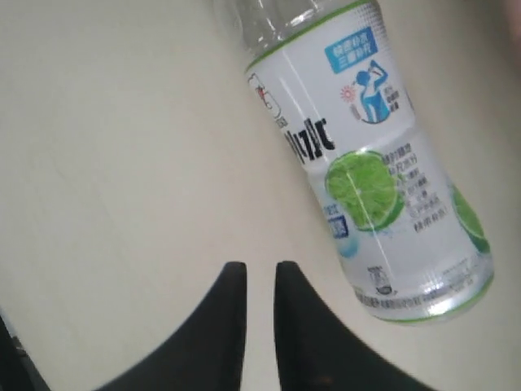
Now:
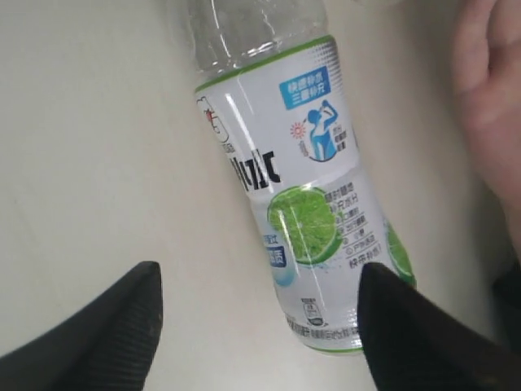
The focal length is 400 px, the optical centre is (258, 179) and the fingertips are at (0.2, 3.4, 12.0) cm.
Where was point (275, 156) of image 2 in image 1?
[327, 123]
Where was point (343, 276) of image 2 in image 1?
[409, 240]
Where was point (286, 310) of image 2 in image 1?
[353, 283]
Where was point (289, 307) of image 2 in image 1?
[356, 279]
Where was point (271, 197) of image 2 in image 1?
[327, 166]
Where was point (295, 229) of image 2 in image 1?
[354, 196]
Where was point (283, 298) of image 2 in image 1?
[349, 270]
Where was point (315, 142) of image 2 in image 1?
[366, 104]
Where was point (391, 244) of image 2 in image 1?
[457, 205]
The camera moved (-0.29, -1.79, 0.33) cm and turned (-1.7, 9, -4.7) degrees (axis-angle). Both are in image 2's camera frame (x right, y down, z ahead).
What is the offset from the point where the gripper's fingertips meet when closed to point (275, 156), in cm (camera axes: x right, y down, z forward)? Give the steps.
Match in image 1: (327, 123)
Lens distortion: small
With the camera's turn undone = (327, 123) rotated by (1.7, -9, 4.7) degrees = (268, 115)
Shift in y = 115 - 156 = -41 px
Pixels from centre = 115 - 179 = -64 px
Depth = (focal length * move down - pixels from centre * move ahead) / shift = (400 * (-1.79) - (-64) * 0.33) / (-41) = (-716 - (-21.12)) / (-41) = -694.88 / (-41) = 16.9 cm
Right of the camera = (x - centre x) * depth / focal length = (275 - 258) * 16.9 / 400 = 0.7 cm
Down from the camera = (y - centre y) * depth / focal length = (156 - 179) * 16.9 / 400 = -1.0 cm
Offset = (right, down, depth) - fingertips = (0.7, -1.0, 16.9) - (0.2, 3.4, 12.0) = (0.5, -4.4, 4.9) cm
Between the fingers? no
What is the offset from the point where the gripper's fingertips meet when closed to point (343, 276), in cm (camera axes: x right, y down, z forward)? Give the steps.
Match in image 1: (409, 240)
Lens distortion: small
With the camera's turn undone = (409, 240) rotated by (1.7, -9, 4.7) degrees = (336, 235)
Shift in y = 235 - 276 = -41 px
Pixels from centre = 235 - 179 = 56 px
Depth = (focal length * move down - pixels from centre * move ahead) / shift = (400 * (-1.79) - 56 * 0.33) / (-41) = (-716 - 18.48) / (-41) = -734.48 / (-41) = 17.9 cm
Right of the camera = (x - centre x) * depth / focal length = (343 - 258) * 17.9 / 400 = 3.8 cm
Down from the camera = (y - centre y) * depth / focal length = (276 - 179) * 17.9 / 400 = 4.3 cm
Offset = (right, down, depth) - fingertips = (3.8, 4.3, 17.9) - (0.2, 3.4, 12.0) = (3.6, 0.9, 5.9) cm
Between the fingers? no
